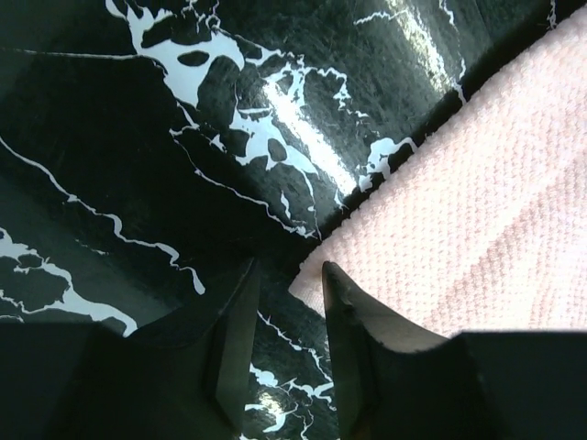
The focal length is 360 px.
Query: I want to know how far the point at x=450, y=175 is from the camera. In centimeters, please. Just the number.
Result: 15.6
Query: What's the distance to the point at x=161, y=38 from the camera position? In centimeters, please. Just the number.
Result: 11.4
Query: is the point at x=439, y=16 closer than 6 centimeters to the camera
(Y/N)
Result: N
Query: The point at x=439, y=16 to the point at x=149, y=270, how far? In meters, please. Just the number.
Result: 0.150
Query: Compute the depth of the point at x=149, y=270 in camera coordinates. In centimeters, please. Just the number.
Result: 14.3
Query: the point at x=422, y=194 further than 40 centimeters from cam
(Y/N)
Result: N
